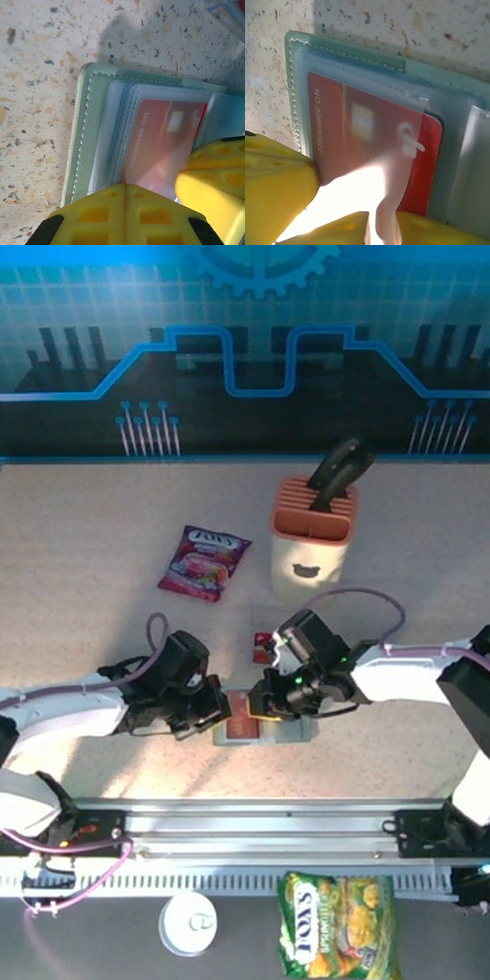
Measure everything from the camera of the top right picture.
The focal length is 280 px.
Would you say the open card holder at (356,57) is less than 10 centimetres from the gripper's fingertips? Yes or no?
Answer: Yes
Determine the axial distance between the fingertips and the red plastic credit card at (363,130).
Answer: 9 millimetres
